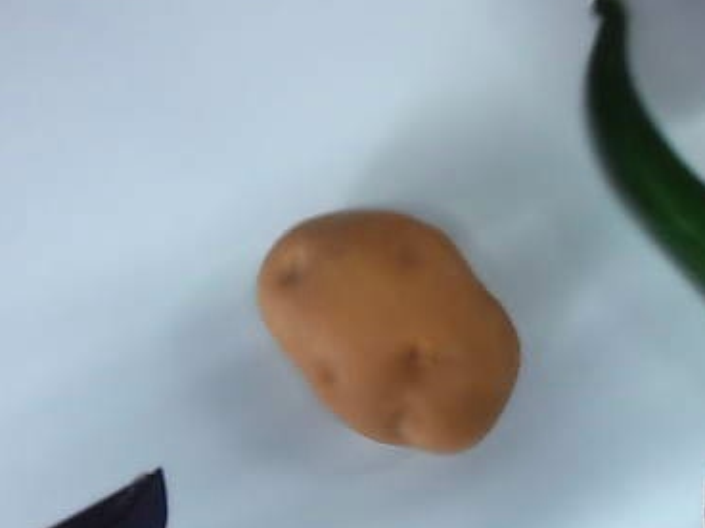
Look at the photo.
How far does the potato @ [389, 328] sit to either side of the jaws? Tell me briefly.
=> Looks like 1.5 cm left.
What forward distance along the tool axis separates the fingertips from the potato @ [389, 328]? Tell me briefly.
=> 12.3 cm or so.
